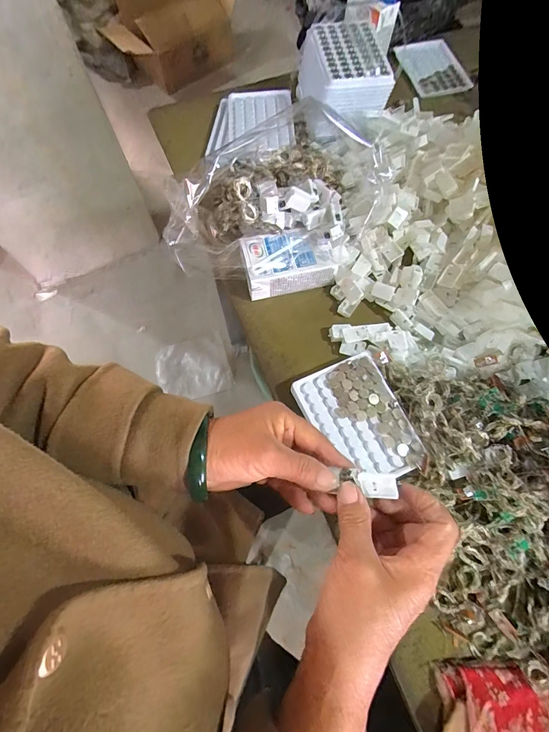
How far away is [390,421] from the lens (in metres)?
0.358

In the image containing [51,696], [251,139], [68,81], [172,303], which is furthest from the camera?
[172,303]

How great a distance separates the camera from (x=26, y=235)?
1.015 m

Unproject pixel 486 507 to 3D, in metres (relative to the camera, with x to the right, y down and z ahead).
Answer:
(0.206, 0.137, 0.337)

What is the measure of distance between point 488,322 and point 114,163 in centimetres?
102.0

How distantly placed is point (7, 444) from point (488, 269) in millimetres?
458

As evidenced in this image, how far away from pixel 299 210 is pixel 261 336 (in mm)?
151

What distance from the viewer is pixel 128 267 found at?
124.4 cm

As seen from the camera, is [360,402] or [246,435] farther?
[360,402]

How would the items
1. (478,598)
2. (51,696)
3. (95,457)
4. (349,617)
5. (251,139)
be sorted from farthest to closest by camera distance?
(251,139), (478,598), (95,457), (349,617), (51,696)

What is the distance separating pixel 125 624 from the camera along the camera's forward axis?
19.2cm

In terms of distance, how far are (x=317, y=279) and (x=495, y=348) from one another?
210mm

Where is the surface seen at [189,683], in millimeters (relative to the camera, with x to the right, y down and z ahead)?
(-51, 191, 210)

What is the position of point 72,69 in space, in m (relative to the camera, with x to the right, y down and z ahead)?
(-0.433, -0.637, 0.746)

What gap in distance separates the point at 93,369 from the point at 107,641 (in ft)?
0.626

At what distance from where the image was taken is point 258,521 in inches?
18.38

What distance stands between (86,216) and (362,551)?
118.6 cm

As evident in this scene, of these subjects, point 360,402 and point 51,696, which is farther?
point 360,402

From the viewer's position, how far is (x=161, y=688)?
198 millimetres

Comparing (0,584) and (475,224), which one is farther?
(475,224)

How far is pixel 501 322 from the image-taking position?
369mm

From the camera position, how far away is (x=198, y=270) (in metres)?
1.229

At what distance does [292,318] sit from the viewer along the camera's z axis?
42.7 centimetres
